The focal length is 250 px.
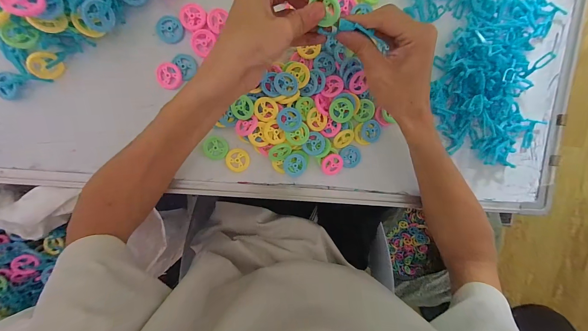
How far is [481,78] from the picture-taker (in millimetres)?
321

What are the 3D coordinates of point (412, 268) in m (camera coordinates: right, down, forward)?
(0.424, 0.368, 0.890)

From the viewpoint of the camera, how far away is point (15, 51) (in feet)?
0.873

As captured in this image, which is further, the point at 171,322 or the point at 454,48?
the point at 454,48

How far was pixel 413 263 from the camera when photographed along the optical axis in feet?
2.919

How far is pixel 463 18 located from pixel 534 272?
45.17 inches

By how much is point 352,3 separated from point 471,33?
0.526 feet

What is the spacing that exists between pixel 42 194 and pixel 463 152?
540mm

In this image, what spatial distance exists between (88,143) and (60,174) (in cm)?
4.7

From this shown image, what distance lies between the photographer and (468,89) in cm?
33.3

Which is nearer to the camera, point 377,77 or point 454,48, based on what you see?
point 377,77

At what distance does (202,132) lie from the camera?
24.9 centimetres

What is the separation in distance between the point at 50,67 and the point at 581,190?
1.525 meters

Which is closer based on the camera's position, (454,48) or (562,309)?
(454,48)

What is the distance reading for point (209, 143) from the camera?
1.018 feet

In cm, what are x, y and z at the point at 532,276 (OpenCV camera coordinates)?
(94.4, 44.0, 98.4)

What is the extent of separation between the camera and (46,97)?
0.289m

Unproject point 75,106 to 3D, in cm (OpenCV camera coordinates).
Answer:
(-26.4, -7.1, 30.0)

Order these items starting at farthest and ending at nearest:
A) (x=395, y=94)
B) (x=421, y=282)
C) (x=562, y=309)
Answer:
(x=562, y=309)
(x=421, y=282)
(x=395, y=94)

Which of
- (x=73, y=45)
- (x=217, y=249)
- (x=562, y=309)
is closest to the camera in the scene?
(x=73, y=45)

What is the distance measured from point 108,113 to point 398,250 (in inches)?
35.86

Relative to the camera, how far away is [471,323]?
265mm

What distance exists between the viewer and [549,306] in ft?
3.238
